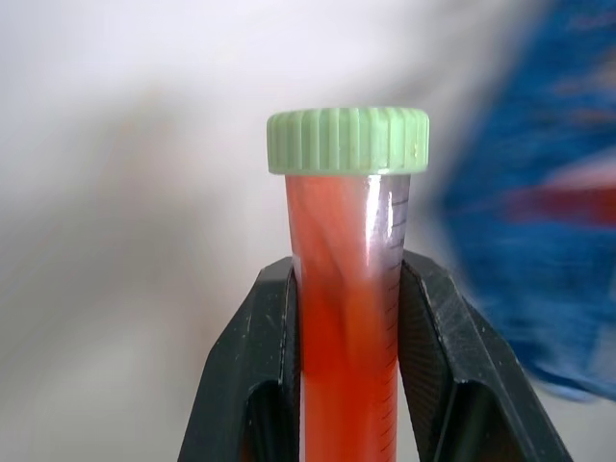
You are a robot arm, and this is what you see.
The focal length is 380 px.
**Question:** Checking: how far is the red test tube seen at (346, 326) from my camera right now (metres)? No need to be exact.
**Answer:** about 0.08 metres

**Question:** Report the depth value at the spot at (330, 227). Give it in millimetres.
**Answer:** about 74 millimetres

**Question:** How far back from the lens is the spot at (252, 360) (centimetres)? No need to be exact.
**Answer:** about 6 centimetres

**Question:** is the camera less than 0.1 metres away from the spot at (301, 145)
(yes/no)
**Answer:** yes

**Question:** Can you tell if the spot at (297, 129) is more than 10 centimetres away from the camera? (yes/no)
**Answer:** no

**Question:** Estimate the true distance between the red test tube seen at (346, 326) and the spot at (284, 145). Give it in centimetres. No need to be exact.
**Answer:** about 4 centimetres

